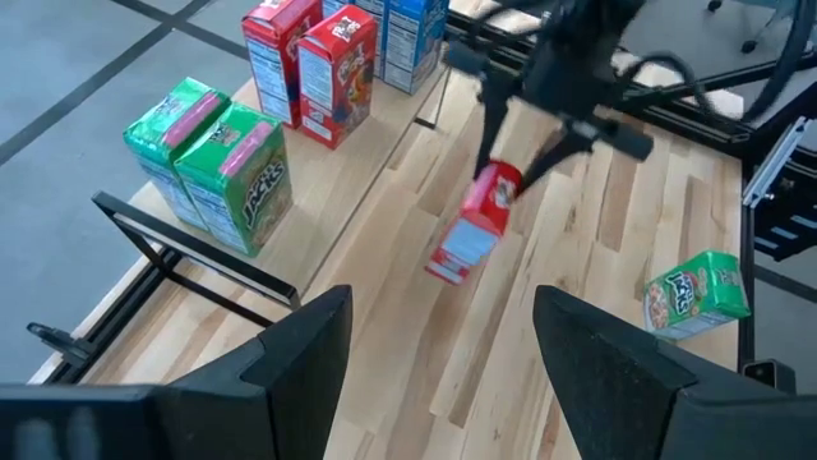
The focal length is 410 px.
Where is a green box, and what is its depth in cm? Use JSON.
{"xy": [696, 295], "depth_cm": 48.7}
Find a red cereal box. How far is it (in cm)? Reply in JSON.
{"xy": [475, 231], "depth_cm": 35.2}
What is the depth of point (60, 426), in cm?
3.6
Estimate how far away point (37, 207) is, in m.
1.420
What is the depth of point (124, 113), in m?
1.652
